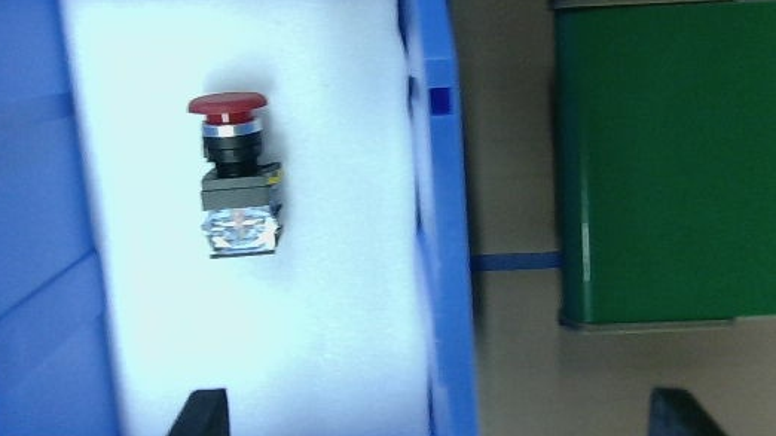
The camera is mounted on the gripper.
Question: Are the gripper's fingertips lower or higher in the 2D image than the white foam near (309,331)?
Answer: Lower.

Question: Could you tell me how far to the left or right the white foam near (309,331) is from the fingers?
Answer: 2 in left.

